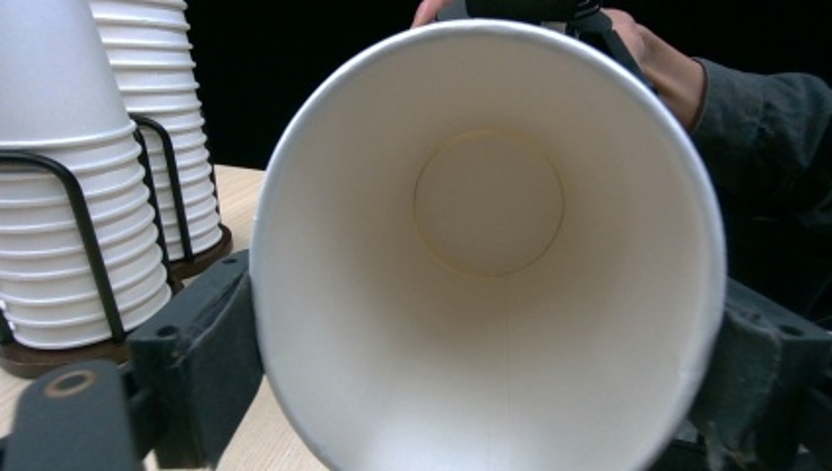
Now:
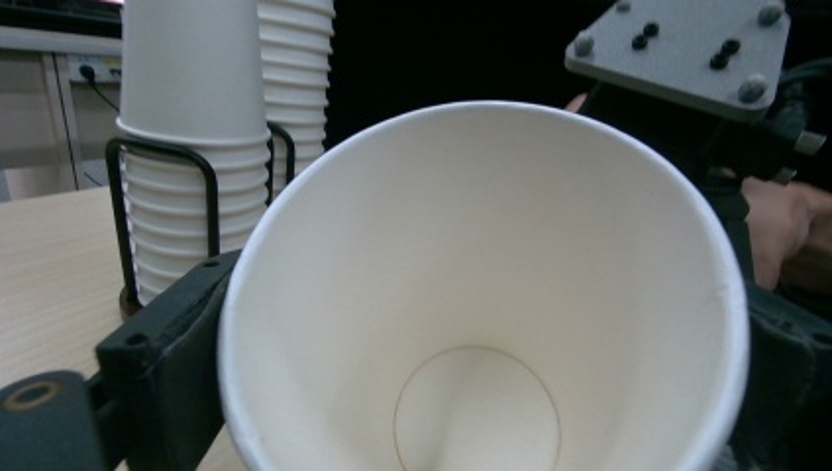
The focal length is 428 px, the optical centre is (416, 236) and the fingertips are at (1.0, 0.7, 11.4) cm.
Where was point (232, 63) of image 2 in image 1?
[68, 54]
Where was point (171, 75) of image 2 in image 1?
out of view
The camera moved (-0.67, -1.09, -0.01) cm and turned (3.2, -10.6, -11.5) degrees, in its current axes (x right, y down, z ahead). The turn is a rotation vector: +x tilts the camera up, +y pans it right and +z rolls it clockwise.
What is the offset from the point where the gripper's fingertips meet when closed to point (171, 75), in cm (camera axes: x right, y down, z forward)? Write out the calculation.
In image 1: out of view, so can't triangulate
Depth ≈ 23.1 cm
Right of the camera ≈ -13.4 cm
Down from the camera ≈ -8.8 cm
From the fingertips = (right, down, depth) − fingertips = (-13.4, -8.8, 23.1) − (1.0, 0.7, 11.4) = (-14.4, -9.5, 11.7) cm
Between the fingers? no
